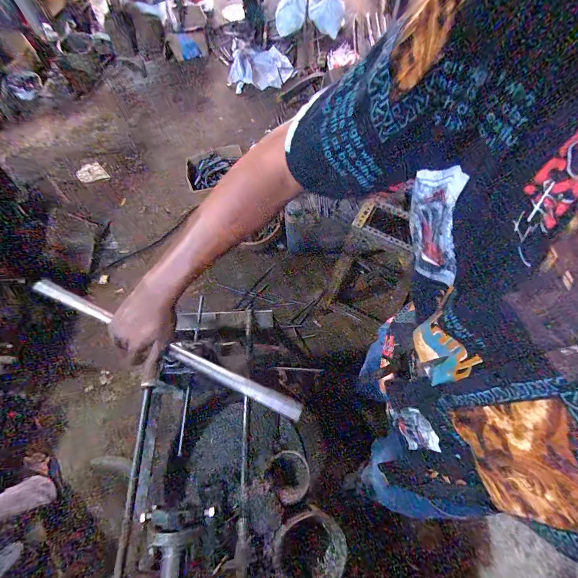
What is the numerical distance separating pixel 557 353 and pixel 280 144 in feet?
1.02

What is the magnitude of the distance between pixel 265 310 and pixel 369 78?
52.6cm

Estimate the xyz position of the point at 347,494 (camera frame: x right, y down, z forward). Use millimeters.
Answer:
(110, 388, 580)

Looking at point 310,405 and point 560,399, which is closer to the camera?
point 560,399

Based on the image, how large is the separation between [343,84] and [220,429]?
2.085ft

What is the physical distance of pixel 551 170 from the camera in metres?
0.17

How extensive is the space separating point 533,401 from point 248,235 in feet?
1.15

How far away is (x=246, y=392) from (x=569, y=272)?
14.54 inches

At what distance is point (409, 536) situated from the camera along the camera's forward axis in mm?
518

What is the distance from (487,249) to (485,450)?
0.18m

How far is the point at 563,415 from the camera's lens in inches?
7.97

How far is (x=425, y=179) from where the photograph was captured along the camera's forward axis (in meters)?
0.27

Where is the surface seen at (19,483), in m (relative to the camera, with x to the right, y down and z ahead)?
(-0.969, 0.699, 1.107)

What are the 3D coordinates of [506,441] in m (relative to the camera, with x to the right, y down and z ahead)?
(0.177, 0.124, 0.250)

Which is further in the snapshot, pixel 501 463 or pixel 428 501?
pixel 428 501

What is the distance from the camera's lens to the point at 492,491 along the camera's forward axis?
286 mm

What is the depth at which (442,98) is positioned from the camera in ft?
0.71

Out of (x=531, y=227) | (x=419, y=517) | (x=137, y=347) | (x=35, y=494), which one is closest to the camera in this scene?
(x=531, y=227)

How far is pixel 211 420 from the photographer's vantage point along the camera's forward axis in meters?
0.65

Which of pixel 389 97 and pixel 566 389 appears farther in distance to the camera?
pixel 389 97

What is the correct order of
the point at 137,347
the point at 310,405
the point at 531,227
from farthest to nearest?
1. the point at 310,405
2. the point at 137,347
3. the point at 531,227

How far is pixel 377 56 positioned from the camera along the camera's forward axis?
0.23 metres

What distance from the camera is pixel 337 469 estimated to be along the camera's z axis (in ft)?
1.99
